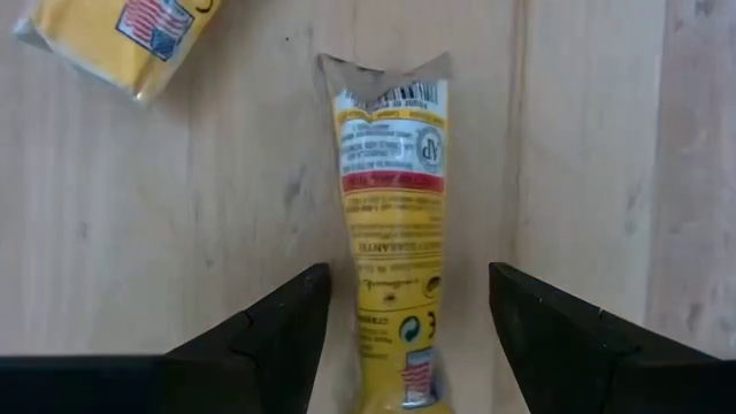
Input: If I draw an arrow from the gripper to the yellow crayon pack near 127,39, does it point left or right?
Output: left
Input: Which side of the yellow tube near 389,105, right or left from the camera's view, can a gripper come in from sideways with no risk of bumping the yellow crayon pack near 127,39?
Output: right
